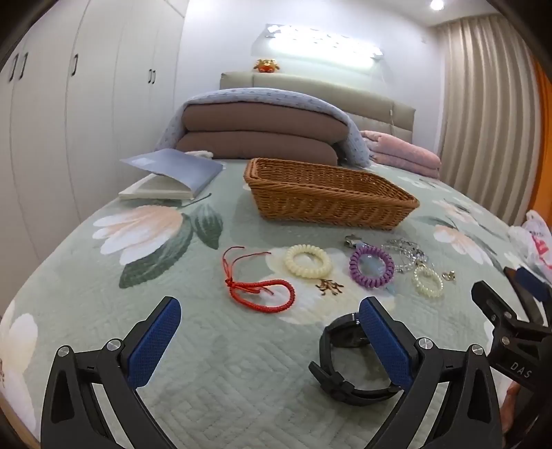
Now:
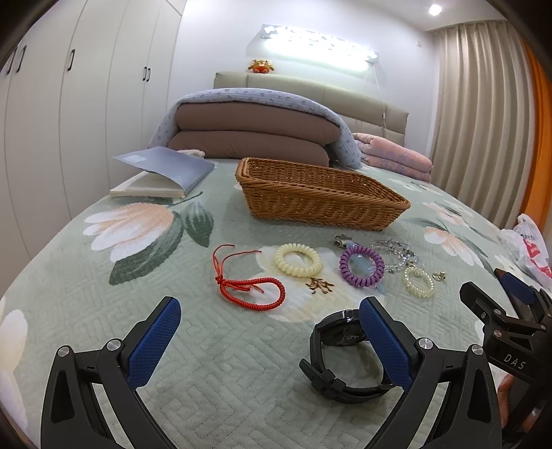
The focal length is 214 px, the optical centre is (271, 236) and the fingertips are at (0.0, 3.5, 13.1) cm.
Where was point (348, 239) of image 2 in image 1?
[357, 239]
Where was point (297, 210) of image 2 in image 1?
[307, 211]
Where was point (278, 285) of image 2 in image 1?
[288, 287]
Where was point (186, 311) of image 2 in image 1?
[196, 313]
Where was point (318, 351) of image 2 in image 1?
[328, 353]
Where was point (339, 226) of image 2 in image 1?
[349, 226]
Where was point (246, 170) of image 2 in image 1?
[254, 171]
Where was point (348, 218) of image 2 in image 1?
[357, 218]
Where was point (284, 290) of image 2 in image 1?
[294, 292]
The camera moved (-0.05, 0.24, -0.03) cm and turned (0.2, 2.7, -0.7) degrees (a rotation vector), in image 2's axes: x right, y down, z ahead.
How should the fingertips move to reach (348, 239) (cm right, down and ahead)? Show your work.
In image 1: (357, 239)
Lens distortion: small
With the camera's turn undone = (357, 239) rotated by (-0.2, -2.7, 0.7) degrees = (345, 241)
Shift in x = 345 - 348 = -3 px, too small to triangulate
Depth by eye ~ 26.8 cm
Right of the camera ~ 10.1 cm
Down from the camera ~ 0.4 cm
Offset = (right, down, depth) - fingertips = (10.1, 0.4, 26.8) - (0.0, 3.5, 13.1) = (10.1, -3.1, 13.7) cm
Between the fingers? no
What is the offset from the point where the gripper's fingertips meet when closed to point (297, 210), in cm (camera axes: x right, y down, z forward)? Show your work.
In image 1: (307, 211)
Lens distortion: small
With the camera's turn undone = (307, 211) rotated by (-0.2, -2.7, 0.7) degrees = (297, 212)
Shift in y = 212 - 210 = 2 px, too small to triangulate
Depth by eye ~ 30.6 cm
Right of the camera = (x - centre x) * depth / focal length = (297 - 271) * 30.6 / 214 = 3.7 cm
Down from the camera = (y - centre y) * depth / focal length = (210 - 236) * 30.6 / 214 = -3.7 cm
Offset = (right, down, depth) - fingertips = (3.7, -3.7, 30.6) - (0.0, 3.5, 13.1) = (3.7, -7.2, 17.5) cm
Between the fingers? no
